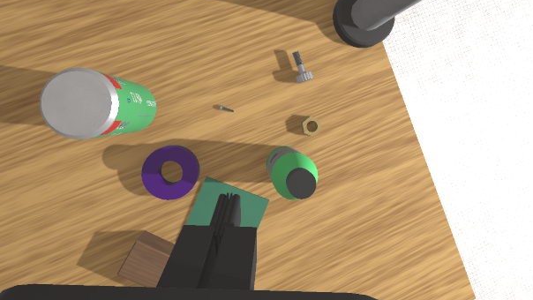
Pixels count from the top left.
up or down, tool frame, gripper line to the can at <95, 104>, how far In the gripper frame, the vertical correction needed to align with the can at <95, 104> is 1.9 cm up.
Quick one: lateral offset from the jaws to the can at <95, 104>? The arm's lateral step to align the jaws with the can at <95, 104> is 14.2 cm left.
How far does the bolt at <301, 69> sit from the gripper fingertips? Distance from the fingertips to the bolt at <301, 69>: 26.5 cm.
Estimate the distance between the camera and the nut at <315, 130>. From the viewpoint of this photo, the nut at <315, 130> is 39.4 cm away.
Would lining up on the block at <147, 260> mean heading right? (Y/N) N
teleop check: sideways distance from claw to the nut at <315, 130>? To line the gripper up with the nut at <315, 130>, it needs to move 7.6 cm right.
Relative to my gripper, is the roll of tape at <156, 177> on the left or the right? With respect to the fingers, the roll of tape at <156, 177> is located on the left.
In this image, is the bottle at <292, 172> less than 20 cm from the tips of the fingers? (Y/N) Y
